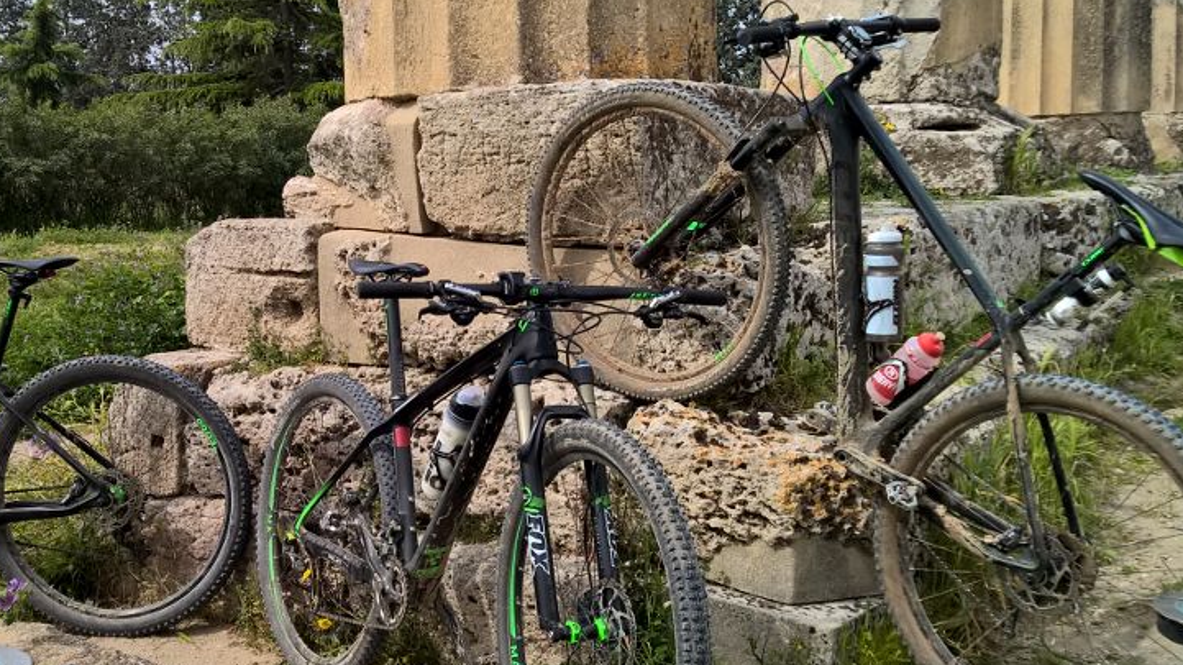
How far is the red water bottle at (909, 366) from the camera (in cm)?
281.6
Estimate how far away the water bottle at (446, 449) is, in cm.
289.1
